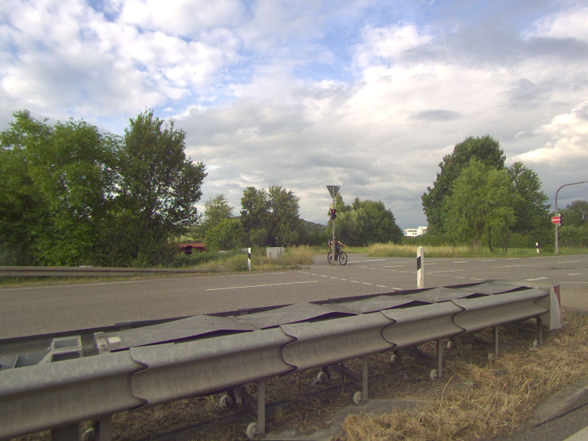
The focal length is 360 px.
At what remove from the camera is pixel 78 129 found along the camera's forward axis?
1364cm

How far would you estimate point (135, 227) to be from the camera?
54.2ft

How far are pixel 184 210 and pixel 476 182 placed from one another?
28758 mm

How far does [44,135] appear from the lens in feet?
46.1

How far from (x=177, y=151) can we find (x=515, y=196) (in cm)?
3123

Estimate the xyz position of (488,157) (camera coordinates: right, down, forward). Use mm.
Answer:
(20465, -6402, 39386)

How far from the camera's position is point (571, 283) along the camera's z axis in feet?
34.5

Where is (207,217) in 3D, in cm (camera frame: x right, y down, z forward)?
(-1742, -57, 7164)

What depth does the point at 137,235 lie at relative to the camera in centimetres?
1644

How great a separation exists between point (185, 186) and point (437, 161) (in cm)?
3364

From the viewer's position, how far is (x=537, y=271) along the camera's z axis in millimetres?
14277

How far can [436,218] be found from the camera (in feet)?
135

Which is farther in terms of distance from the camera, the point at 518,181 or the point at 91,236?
the point at 518,181

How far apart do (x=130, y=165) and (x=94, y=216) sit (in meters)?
3.07

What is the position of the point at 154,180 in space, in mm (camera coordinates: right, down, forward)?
(-6467, -1769, 16427)

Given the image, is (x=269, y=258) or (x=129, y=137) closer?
(x=129, y=137)

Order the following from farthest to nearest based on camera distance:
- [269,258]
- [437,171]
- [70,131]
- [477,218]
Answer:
[437,171] → [477,218] → [269,258] → [70,131]

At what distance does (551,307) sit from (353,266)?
35.7 ft

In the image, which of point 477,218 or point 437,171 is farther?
point 437,171

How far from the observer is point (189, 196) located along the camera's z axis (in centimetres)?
1784

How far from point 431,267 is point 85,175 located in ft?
50.2

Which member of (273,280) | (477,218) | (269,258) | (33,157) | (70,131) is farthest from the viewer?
(477,218)

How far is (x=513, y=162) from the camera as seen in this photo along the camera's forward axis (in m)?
38.5
